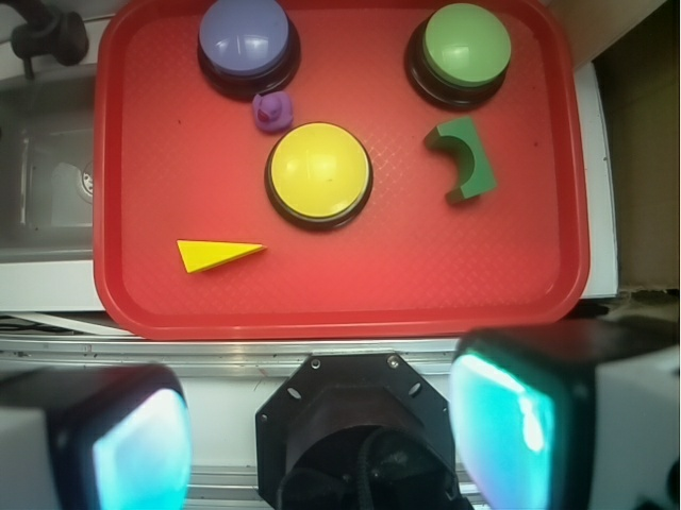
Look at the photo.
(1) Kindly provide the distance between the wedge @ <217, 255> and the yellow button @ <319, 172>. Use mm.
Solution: Going straight from the wedge @ <217, 255> to the yellow button @ <319, 172> covers 98 millimeters.
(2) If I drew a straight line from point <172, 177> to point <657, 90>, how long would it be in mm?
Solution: A straight line from point <172, 177> to point <657, 90> would be 410 millimeters long.
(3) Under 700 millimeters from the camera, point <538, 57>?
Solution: Yes.
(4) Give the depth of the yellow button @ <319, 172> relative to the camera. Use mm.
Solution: In this image, the depth of the yellow button @ <319, 172> is roughly 259 millimeters.
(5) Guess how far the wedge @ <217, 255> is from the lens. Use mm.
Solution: Relative to the camera, the wedge @ <217, 255> sits at a depth of 264 millimeters.
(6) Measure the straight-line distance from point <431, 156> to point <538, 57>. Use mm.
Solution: The segment joining point <431, 156> and point <538, 57> has a length of 142 millimeters.
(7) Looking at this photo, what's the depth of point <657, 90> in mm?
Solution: Looking through the camera, point <657, 90> is about 252 millimeters away.
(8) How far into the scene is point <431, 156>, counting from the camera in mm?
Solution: From the viewpoint of this photo, point <431, 156> is 293 millimeters away.
